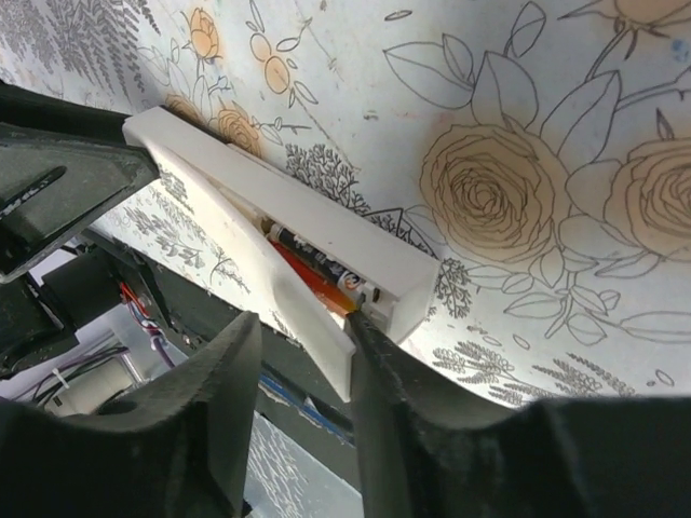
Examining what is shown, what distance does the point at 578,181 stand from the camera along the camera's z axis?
0.10 metres

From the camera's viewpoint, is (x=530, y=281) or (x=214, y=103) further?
(x=214, y=103)

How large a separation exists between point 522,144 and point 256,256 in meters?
0.08

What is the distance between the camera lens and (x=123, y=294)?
0.45 meters

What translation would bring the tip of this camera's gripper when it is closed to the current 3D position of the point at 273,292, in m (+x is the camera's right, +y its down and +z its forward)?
(-0.010, -0.009, 0.001)

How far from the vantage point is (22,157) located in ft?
0.57

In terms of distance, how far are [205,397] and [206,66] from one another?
0.14m

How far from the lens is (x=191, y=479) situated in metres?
0.07

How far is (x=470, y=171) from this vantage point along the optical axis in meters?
0.12

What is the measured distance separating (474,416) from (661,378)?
0.07 metres

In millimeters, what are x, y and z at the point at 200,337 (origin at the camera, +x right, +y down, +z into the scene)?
(-121, 65, 377)

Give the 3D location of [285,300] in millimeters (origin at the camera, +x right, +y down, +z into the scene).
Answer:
(-19, 13, 142)

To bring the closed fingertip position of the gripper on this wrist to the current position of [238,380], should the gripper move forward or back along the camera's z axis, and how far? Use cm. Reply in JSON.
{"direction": "back", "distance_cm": 3.7}

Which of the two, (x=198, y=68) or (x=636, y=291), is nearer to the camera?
(x=636, y=291)

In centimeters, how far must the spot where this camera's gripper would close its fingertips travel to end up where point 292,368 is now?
14.0

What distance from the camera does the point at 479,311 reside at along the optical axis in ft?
0.48

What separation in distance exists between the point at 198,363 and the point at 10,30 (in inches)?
14.13

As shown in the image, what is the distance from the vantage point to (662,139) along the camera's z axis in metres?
0.09

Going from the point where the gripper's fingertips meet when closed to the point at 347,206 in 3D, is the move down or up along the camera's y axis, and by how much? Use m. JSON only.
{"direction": "up", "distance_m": 0.038}

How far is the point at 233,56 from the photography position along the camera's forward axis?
16.0 centimetres

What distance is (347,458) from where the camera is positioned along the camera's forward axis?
0.926 ft

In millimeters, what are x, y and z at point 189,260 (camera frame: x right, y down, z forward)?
(-105, 1, 305)

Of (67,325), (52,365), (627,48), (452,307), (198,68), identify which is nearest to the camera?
(627,48)

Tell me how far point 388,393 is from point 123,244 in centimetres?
38.9

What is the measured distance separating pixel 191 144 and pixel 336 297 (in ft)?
0.30

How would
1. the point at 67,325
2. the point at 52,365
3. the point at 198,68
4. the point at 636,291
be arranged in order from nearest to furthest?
the point at 636,291, the point at 198,68, the point at 67,325, the point at 52,365
